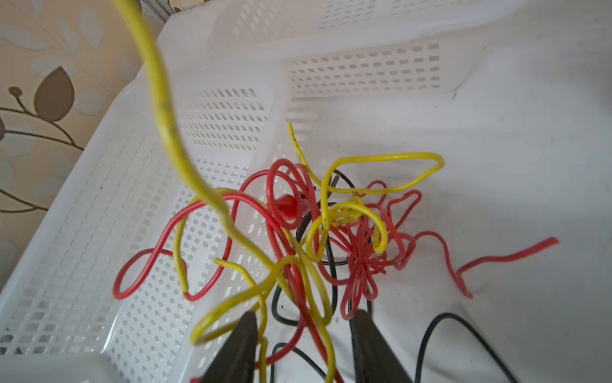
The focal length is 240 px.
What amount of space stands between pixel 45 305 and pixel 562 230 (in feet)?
1.539

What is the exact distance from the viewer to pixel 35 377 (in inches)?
10.04

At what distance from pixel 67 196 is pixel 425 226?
1.203 ft

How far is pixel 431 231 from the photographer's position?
0.634ft

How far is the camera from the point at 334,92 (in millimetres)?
263

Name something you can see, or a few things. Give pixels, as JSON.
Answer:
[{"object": "yellow cable", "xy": [159, 88]}]

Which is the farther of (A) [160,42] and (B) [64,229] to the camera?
(A) [160,42]

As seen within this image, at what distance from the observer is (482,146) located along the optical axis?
19.9 cm

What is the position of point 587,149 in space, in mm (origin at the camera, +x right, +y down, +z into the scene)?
(197, -28, 170)

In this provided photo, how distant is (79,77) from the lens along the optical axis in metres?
0.538

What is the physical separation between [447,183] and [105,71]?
75.7 centimetres

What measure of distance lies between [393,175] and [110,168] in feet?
1.062

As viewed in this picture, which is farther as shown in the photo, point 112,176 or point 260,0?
point 112,176

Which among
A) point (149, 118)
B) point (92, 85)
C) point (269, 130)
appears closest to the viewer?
point (269, 130)

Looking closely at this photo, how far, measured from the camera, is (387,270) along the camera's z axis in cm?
19.8

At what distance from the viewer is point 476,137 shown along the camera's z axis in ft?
0.667

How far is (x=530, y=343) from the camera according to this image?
0.495 feet

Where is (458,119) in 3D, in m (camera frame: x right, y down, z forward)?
(0.135, -0.060, 0.215)
